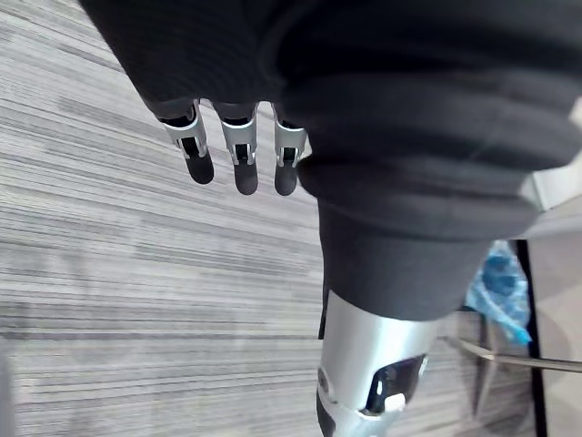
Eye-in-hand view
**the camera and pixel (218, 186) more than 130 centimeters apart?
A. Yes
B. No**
B. No

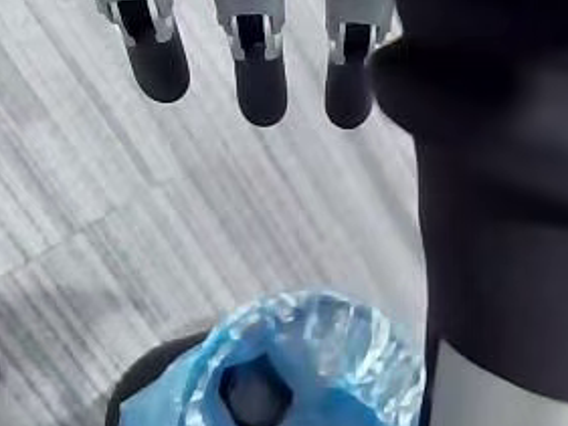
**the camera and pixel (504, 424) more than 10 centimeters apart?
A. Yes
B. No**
B. No

